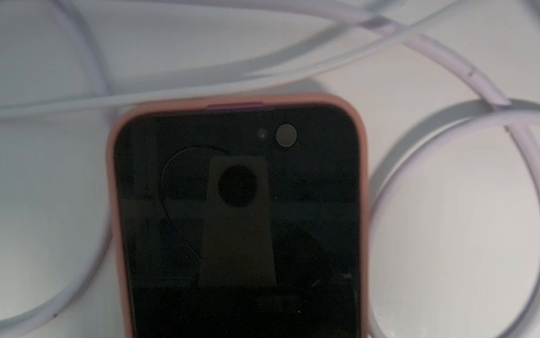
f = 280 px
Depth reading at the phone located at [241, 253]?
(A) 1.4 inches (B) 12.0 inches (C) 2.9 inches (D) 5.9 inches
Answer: (C) 2.9 inches
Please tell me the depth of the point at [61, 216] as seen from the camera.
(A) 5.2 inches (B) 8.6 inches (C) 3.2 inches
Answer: (C) 3.2 inches
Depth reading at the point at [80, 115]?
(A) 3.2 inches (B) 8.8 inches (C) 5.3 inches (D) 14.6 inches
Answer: (A) 3.2 inches
